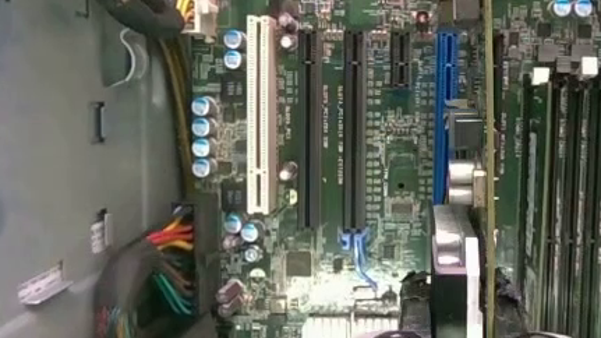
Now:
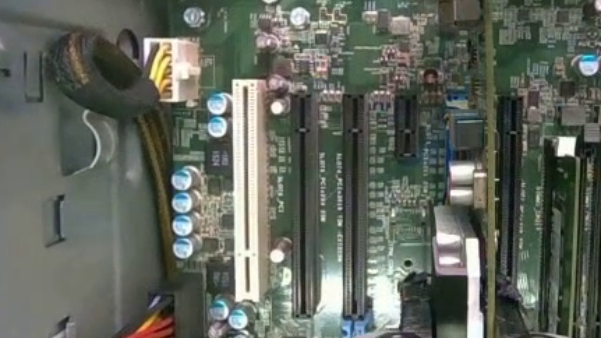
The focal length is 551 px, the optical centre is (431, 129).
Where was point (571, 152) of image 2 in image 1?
[545, 80]
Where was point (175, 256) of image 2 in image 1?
[193, 175]
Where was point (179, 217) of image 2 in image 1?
[198, 140]
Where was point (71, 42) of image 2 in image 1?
out of view
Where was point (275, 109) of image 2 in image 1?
[284, 43]
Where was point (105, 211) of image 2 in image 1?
[135, 125]
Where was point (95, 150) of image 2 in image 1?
[130, 66]
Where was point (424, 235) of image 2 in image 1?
[416, 160]
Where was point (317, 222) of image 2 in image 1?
[320, 147]
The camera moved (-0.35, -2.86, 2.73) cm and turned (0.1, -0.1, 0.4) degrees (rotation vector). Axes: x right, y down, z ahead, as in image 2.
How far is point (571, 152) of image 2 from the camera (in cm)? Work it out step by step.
In image 1: (545, 80)
Lens distortion: small
Without the rotation = (545, 80) rotated by (-0.1, 0.1, -0.4) degrees = (546, 80)
Disparity in y = 80 - 152 = -72 px
Pixels from centre = 80 - 129 = -49 px
Depth = (focal length * move down - pixels from centre * move ahead) / disparity = (551 * (-2.86) - (-49) * 2.73) / (-72) = (-1575.86 - (-133.77)) / (-72) = -1442.09 / (-72) = 20.0 cm
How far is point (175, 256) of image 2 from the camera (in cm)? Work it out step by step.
In image 1: (193, 175)
Lens distortion: small
Without the rotation = (193, 175) rotated by (-0.1, 0.1, -0.4) degrees = (194, 178)
Disparity in y = 178 - 256 = -78 px
Pixels from centre = 178 - 129 = 49 px
Depth = (focal length * move down - pixels from centre * move ahead) / disparity = (551 * (-2.86) - 49 * 2.73) / (-78) = (-1575.86 - 133.77) / (-78) = -1709.63 / (-78) = 21.9 cm
